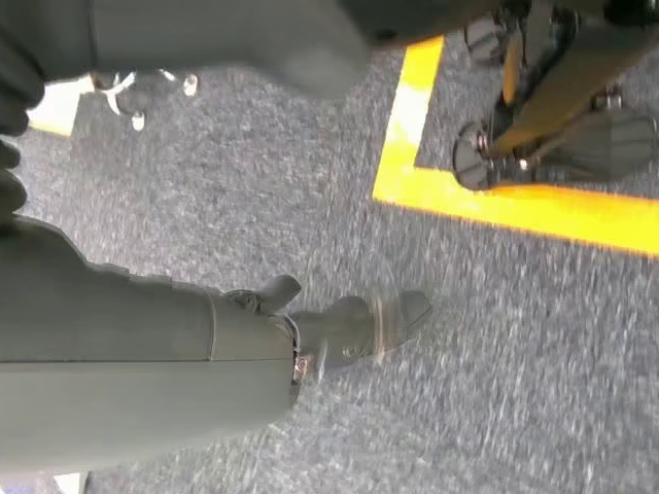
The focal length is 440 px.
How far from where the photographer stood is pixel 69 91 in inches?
48.65

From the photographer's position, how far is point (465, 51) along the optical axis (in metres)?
0.605

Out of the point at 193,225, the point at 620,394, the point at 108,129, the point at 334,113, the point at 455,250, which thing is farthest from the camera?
the point at 108,129

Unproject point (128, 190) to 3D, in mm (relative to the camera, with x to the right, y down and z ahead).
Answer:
(-473, -132, 1052)

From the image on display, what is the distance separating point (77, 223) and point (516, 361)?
1.116m

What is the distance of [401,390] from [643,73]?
19.13 inches

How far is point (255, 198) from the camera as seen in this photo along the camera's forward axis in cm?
80.6

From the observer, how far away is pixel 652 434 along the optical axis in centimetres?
44.3

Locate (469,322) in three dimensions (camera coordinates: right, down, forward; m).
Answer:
(0.179, 0.097, 0.564)

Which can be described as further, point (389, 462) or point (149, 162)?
point (149, 162)

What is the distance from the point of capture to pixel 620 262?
0.475 m

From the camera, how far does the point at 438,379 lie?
579 millimetres

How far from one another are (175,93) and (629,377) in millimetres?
965

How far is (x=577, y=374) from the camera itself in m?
0.488

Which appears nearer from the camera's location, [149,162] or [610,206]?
[610,206]

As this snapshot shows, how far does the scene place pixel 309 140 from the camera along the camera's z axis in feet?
2.450

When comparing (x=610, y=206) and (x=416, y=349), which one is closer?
(x=610, y=206)

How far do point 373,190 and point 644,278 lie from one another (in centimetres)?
36.0

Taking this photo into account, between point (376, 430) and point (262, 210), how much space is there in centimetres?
41.2

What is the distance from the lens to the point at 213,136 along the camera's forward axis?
2.922 ft

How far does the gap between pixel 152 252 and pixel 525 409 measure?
2.585ft

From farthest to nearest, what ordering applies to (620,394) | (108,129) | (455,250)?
1. (108,129)
2. (455,250)
3. (620,394)

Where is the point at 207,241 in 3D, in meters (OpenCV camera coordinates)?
(-0.237, -0.011, 0.871)
